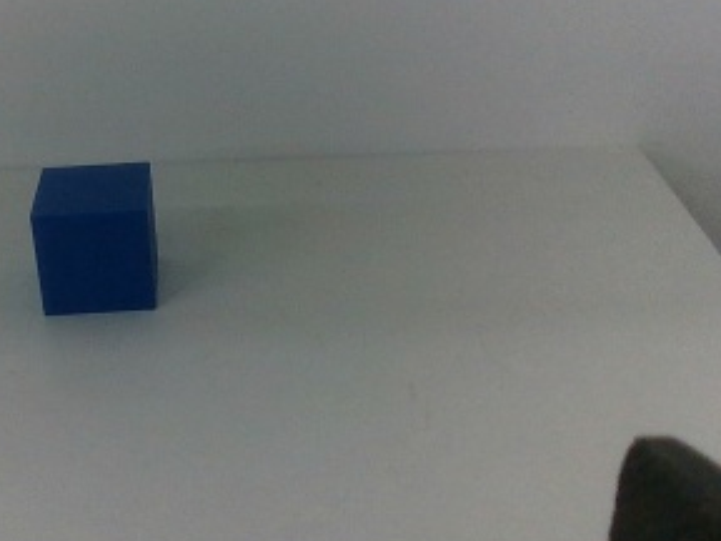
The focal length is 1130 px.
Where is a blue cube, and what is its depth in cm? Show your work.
Location: (93, 239)
Endpoints: (89, 165), (99, 312)
Size in pixels = √((99 - 89)² + (312 - 165)²) = 147 px
Physical size ≈ 6.8 cm
Depth = focal length · physical size / size in pixels = 1130 · 6.8 / 147 = 52.3 cm
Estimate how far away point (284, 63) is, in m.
0.642
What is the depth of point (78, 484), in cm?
40.6
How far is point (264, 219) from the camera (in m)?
0.590
